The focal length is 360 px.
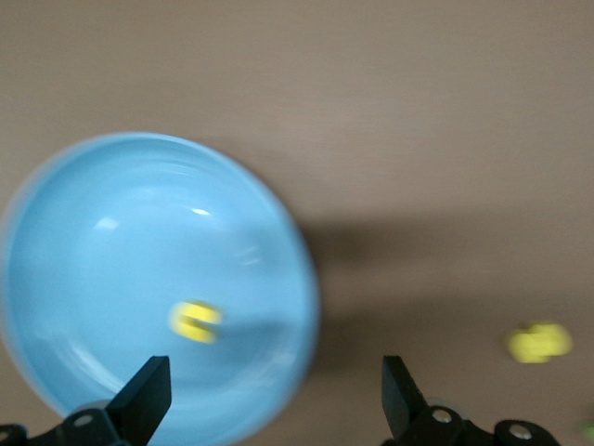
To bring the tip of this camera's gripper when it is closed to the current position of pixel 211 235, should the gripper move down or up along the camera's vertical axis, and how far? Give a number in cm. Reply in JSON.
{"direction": "up", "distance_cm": 5.7}

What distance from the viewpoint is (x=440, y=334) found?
0.22 metres

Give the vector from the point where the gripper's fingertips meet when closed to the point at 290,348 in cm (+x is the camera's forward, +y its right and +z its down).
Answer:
(5.1, 0.5, 1.1)

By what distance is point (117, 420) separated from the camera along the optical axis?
0.11 meters

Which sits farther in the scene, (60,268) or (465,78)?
(60,268)

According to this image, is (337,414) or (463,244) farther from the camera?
(337,414)

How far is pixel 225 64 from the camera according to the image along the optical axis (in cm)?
21.6

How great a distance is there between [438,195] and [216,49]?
159 mm

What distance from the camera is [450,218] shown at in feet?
0.70

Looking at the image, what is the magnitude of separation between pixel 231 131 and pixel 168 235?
0.08 metres

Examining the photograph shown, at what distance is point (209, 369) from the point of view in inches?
9.13

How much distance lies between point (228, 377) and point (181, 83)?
188 millimetres

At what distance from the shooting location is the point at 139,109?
0.23 metres

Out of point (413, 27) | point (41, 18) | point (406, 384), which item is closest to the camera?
point (406, 384)

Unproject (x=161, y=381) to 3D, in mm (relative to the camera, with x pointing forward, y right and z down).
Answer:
(140, -55, 61)

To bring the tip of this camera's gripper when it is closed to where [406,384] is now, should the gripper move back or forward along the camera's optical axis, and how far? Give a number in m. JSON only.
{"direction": "back", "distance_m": 0.041}

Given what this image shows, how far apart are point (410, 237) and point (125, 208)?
178 millimetres

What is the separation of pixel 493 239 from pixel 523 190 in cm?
3.3

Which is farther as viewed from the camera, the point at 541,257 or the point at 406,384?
the point at 541,257

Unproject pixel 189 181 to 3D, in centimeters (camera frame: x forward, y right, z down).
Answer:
(21.3, -6.5, -2.7)

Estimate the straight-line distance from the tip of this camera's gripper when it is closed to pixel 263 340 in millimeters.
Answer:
62

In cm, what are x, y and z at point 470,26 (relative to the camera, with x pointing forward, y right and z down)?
(20.1, 9.6, -11.3)

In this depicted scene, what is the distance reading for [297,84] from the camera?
0.21m

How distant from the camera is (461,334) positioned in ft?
0.73

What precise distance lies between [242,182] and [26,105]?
6.28 inches

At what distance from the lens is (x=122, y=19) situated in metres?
0.22

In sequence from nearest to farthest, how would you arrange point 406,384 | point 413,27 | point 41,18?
1. point 406,384
2. point 413,27
3. point 41,18
